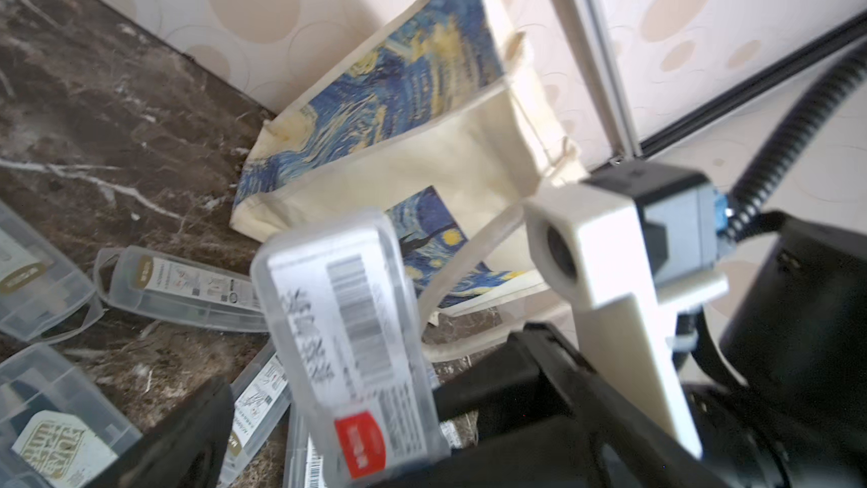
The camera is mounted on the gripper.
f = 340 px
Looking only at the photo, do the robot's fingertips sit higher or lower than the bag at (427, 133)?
lower
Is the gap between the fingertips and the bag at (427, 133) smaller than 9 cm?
nope
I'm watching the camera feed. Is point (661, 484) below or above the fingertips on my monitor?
below
